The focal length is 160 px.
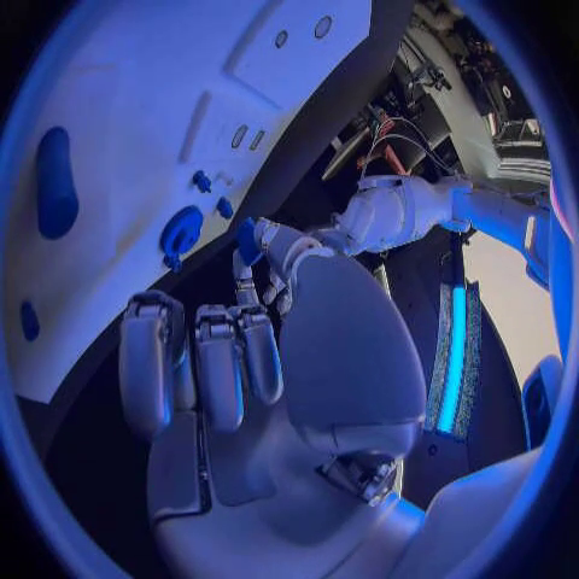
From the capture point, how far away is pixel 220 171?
0.543 ft

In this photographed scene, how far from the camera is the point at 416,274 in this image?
1.96 metres

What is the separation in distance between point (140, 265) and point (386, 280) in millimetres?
2996

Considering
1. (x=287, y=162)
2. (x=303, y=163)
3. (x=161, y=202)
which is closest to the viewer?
(x=161, y=202)

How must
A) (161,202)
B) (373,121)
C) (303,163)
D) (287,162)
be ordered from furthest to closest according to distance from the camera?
(373,121)
(303,163)
(287,162)
(161,202)

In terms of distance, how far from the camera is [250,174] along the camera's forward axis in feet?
0.77

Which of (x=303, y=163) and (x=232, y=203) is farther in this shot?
(x=303, y=163)

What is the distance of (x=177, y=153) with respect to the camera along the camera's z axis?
0.09 m

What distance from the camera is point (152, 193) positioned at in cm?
9.8

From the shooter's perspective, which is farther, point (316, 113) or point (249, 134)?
point (316, 113)

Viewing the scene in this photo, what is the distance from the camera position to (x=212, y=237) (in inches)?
11.70

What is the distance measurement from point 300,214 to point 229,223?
1.46 m

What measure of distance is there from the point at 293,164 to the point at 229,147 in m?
0.30

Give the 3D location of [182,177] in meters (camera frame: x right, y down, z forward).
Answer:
(-0.095, -0.083, 0.120)

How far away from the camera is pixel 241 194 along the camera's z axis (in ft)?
0.89

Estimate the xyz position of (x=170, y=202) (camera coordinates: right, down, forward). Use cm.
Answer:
(-11.1, -6.9, 12.7)

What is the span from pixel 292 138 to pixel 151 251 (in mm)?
266

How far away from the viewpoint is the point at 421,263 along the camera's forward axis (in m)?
1.94

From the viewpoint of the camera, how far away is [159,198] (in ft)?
0.36

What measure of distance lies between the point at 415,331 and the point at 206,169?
7.702 ft

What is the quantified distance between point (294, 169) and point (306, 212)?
141.0 centimetres

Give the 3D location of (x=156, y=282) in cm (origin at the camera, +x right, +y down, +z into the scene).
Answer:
(-19.9, -0.9, 20.5)

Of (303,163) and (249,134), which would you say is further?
(303,163)
